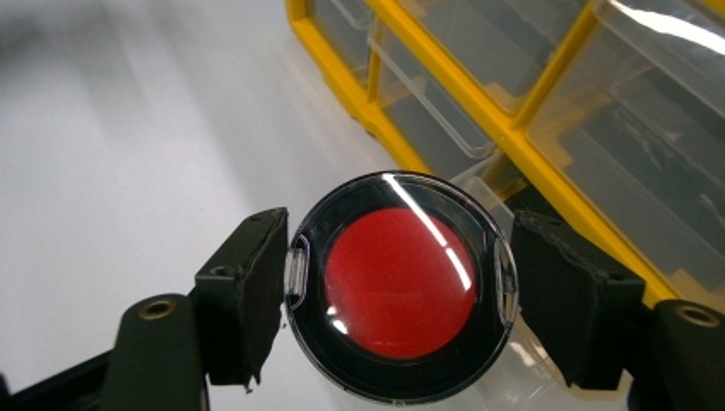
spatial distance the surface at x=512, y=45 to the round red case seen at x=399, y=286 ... 13.9cm.
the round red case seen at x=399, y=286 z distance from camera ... 8.3cm.
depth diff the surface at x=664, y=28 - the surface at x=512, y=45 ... -5.5cm.
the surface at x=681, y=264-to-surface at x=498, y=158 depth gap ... 5.8cm.
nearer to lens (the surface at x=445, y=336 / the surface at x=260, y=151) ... The surface at x=445, y=336.
